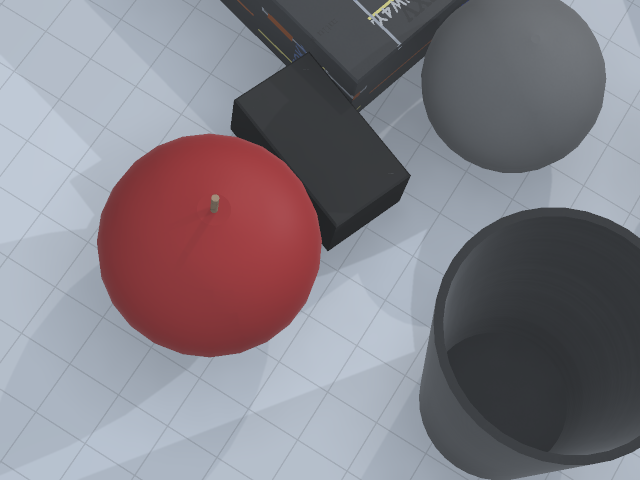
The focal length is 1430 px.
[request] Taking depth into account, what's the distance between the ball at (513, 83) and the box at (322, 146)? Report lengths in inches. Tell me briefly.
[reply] It comes to 2.9 inches.
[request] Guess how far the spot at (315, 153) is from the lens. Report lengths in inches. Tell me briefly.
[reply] Approximately 20.5 inches.
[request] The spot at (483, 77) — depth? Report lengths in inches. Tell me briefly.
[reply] About 19.8 inches from the camera.
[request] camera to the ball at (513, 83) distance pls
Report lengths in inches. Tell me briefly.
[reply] Around 19.6 inches.
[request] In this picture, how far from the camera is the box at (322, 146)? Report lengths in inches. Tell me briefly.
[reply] Roughly 20.6 inches.
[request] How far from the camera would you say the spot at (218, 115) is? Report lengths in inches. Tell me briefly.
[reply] Maybe 21.7 inches.
